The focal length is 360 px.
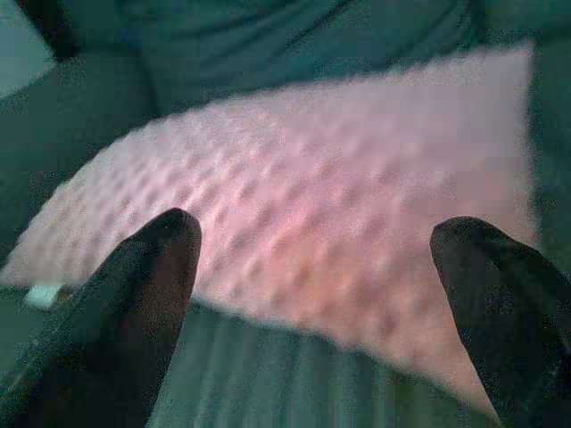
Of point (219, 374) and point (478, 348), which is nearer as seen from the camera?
point (478, 348)

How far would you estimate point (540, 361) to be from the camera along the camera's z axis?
6.2 centimetres

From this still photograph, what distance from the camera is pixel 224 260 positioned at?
7.99 inches

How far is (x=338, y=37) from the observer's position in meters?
0.461

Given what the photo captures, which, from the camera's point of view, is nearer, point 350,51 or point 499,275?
point 499,275

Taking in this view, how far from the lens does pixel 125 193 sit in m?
0.263

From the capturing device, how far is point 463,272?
3.41 inches

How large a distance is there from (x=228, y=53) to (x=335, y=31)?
14.7 cm

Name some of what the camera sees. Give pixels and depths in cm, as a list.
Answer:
- pillow (340, 223): 16.3 cm

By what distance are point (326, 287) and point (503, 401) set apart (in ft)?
0.342

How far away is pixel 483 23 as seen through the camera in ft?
1.477

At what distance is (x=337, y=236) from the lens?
0.163 metres

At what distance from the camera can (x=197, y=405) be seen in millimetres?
212

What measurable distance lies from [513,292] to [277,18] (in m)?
0.485

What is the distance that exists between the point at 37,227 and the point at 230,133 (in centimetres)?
20.3

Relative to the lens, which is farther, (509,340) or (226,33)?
(226,33)

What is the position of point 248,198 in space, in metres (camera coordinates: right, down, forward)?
(-0.020, -0.007, 0.191)

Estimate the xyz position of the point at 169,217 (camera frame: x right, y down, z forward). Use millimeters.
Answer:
(-30, 2, 93)
